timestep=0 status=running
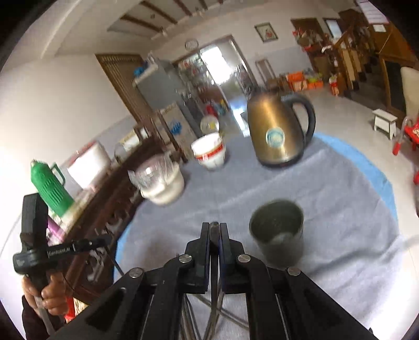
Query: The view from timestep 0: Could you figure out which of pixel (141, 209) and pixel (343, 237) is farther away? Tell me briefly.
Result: Pixel (141, 209), by depth.
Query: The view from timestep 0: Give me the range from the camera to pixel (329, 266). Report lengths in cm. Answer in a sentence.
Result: The depth is 18.5 centimetres.
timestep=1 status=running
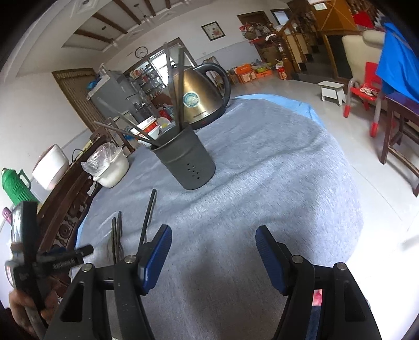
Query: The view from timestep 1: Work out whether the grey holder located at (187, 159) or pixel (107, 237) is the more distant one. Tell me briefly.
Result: pixel (107, 237)
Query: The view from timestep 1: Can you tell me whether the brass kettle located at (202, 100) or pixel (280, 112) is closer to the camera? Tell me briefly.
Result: Looks like pixel (280, 112).
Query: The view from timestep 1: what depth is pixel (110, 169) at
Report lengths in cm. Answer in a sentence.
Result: Pixel (110, 169) sits about 52.1 centimetres away.
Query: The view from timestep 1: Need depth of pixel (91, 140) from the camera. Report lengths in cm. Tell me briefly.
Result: Roughly 141.9 centimetres from the viewpoint.
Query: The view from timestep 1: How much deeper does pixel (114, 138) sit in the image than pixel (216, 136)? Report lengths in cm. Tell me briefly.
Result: Estimated 106.7 centimetres.
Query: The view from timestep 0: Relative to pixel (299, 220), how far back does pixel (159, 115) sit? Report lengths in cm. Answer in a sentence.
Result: I'd say 129.1 centimetres.
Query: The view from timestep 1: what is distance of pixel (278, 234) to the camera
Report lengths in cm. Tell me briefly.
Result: Close to 15.7 centimetres.
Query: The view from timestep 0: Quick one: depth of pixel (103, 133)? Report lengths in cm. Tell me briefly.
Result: 163.4 centimetres, roughly.
